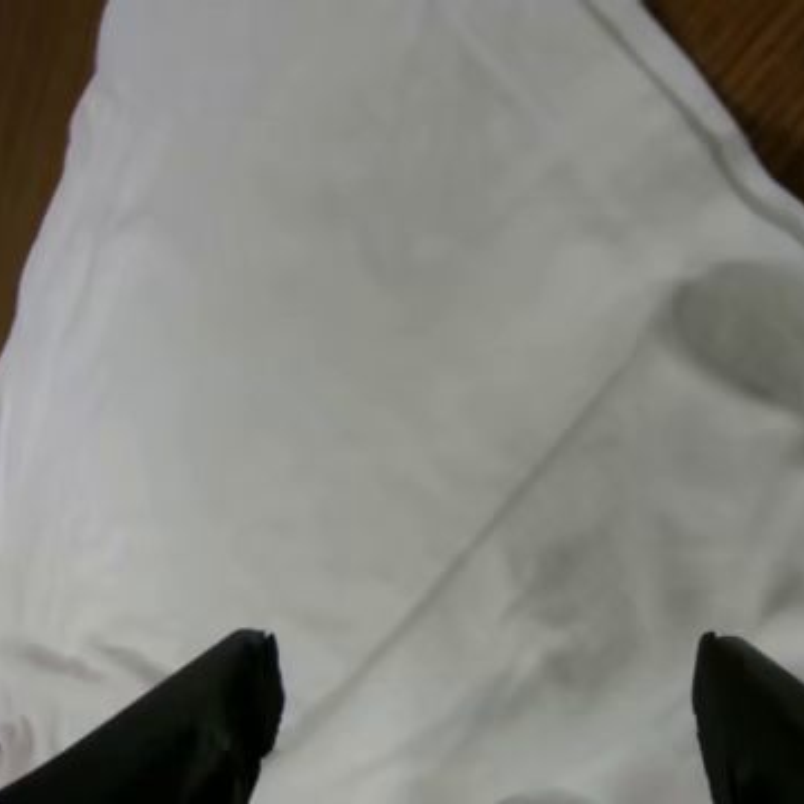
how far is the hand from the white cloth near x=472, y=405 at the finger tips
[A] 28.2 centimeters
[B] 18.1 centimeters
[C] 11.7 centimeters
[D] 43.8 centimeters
[C] 11.7 centimeters
